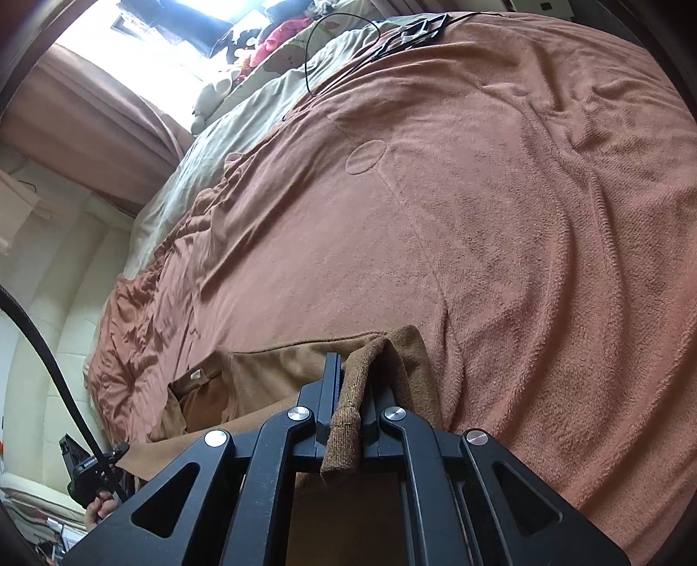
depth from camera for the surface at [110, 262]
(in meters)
Approximately 1.075 meters.
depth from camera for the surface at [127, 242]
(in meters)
Approximately 1.199 meters.
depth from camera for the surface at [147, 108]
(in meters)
Approximately 0.792 meters.
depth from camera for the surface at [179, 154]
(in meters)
Approximately 1.037 meters.
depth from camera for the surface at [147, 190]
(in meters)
Approximately 1.159 meters.
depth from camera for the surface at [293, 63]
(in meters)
Approximately 0.969 meters.
